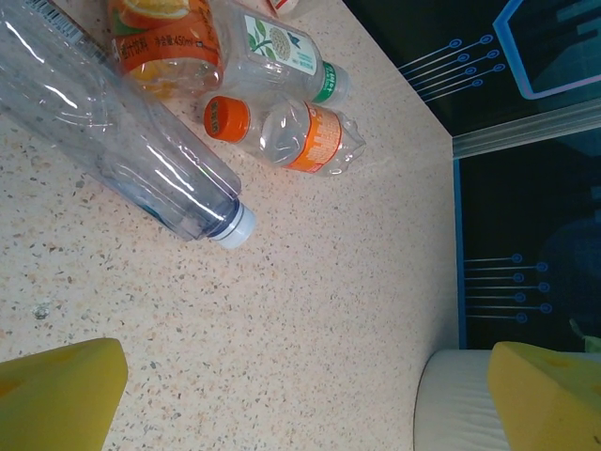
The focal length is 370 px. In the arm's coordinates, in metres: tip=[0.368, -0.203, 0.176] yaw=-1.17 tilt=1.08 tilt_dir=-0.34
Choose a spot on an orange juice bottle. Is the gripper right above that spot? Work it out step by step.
Orange juice bottle: pixel (165, 42)
Where the gripper would land: (67, 332)
Offset right in the image ≈ 0.005 m
Offset up in the image ≈ 0.153 m
Image right, in the arm's axes = (cos(yaw), sin(yaw)) = (cos(-1.17), sin(-1.17)) = (0.390, -0.921)
Image up, in the arm's axes = (-sin(yaw), cos(yaw)) = (0.921, 0.390)
Move = offset right * image right + offset up * image up = 0.005 * (0.390, -0.921) + 0.153 * (0.921, 0.390) = (0.143, 0.055) m
Target = tip + move = (0.368, -0.203) + (0.143, 0.055) = (0.511, -0.148) m
Length of the move = sqrt(0.143^2 + 0.055^2) = 0.153 m
Lined up (within 0.02 m)? 0.153 >= 0.02, so no
